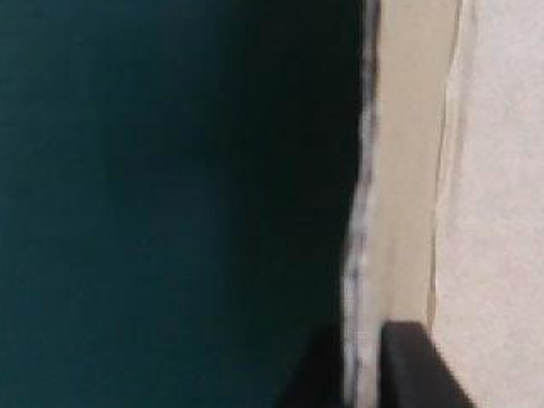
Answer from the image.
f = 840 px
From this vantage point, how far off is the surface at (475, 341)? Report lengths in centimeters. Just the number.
19.8
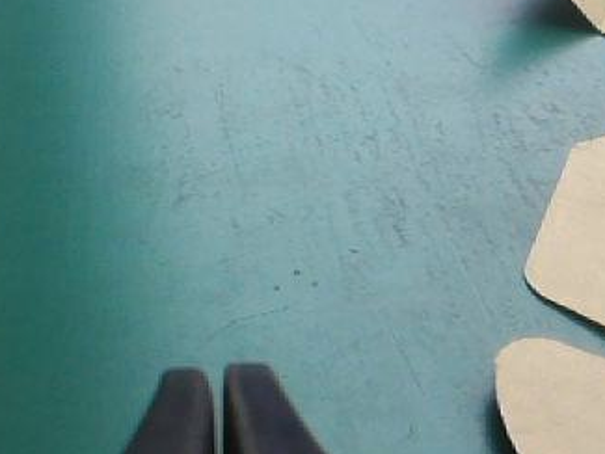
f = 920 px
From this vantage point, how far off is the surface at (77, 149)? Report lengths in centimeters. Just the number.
47.5
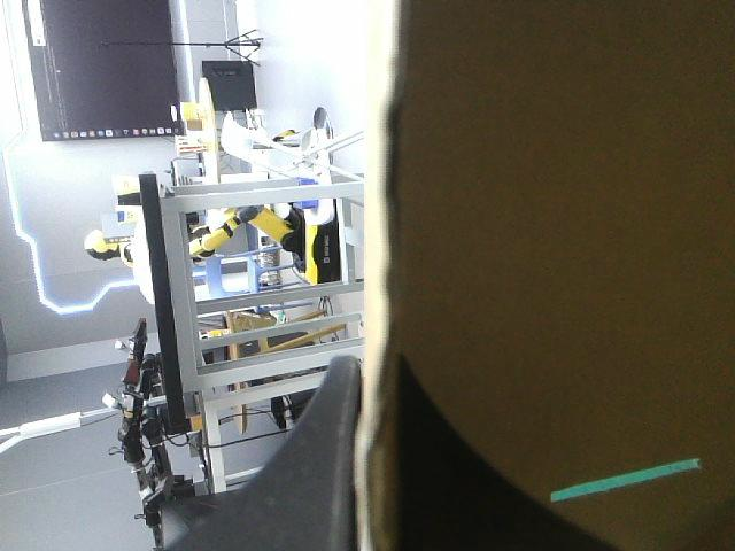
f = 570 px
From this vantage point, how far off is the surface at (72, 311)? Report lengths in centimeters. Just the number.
468.5
